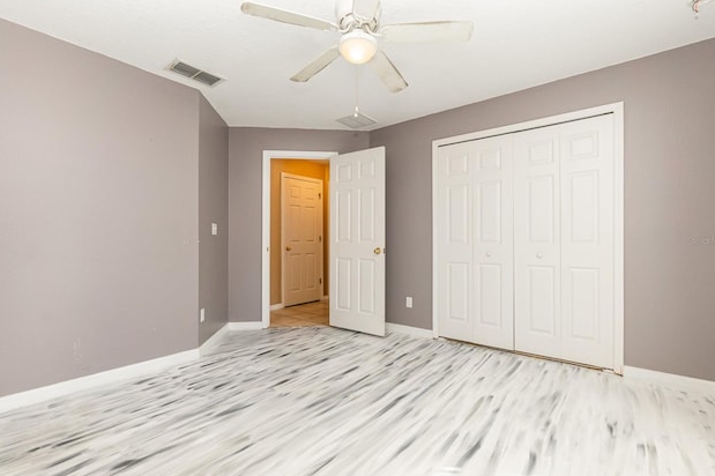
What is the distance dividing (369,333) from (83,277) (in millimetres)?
2742

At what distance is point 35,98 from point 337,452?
3015 mm

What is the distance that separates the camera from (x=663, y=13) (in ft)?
7.22

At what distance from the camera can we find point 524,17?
223 centimetres

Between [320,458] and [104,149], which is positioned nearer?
[320,458]

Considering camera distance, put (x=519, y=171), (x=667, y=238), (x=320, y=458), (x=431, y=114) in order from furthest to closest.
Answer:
(x=431, y=114) → (x=519, y=171) → (x=667, y=238) → (x=320, y=458)

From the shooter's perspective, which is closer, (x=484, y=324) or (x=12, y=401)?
(x=12, y=401)

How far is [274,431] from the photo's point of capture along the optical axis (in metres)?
2.00

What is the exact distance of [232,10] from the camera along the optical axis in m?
2.19

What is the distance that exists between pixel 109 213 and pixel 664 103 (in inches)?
171

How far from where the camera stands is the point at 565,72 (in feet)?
9.70

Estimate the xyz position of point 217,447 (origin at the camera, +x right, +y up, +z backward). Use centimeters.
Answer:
(-74, -111, -184)

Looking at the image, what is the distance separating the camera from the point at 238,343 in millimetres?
3725

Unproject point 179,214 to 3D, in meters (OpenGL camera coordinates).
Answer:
(-1.61, 0.21, -3.16)

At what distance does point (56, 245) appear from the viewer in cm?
248

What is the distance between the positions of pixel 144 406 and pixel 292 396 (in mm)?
970

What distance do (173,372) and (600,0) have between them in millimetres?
3999

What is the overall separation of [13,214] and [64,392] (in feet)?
4.18

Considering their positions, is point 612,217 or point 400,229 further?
point 400,229

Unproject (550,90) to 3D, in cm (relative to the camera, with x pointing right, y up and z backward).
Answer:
(174, 133, -315)

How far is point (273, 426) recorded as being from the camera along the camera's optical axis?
6.73 feet

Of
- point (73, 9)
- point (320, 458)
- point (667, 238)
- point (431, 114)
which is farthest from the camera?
point (431, 114)

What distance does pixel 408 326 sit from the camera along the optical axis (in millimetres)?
4079
